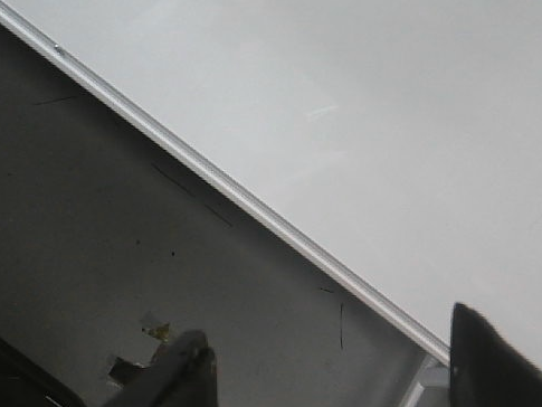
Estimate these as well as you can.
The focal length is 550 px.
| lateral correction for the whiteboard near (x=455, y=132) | Right |
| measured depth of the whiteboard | 36 cm |
